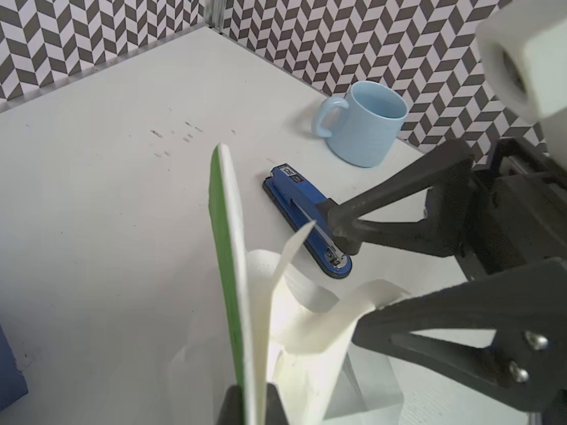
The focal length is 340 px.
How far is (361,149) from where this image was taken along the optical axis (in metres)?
0.544

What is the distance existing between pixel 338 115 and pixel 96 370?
0.452 m

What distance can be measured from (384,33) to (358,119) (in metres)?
0.208

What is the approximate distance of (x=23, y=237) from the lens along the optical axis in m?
0.328

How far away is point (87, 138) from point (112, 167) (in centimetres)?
6.0

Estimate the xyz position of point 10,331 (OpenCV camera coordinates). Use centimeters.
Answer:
(-24.2, 10.0, 27.6)

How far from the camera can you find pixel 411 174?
201 millimetres

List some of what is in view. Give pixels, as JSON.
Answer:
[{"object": "blue stapler", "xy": [300, 218]}]

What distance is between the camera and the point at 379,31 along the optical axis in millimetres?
624

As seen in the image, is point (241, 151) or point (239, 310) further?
point (241, 151)

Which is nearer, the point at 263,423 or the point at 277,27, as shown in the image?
the point at 263,423

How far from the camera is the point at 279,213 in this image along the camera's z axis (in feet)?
1.498

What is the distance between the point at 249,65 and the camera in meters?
0.660

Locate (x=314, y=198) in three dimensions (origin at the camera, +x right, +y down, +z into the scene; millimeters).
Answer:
(35, -16, 429)

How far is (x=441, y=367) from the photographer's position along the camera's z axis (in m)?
0.165

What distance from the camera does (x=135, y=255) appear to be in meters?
0.357

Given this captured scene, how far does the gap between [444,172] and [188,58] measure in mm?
566

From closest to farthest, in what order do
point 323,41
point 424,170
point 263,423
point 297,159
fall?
point 263,423
point 424,170
point 297,159
point 323,41
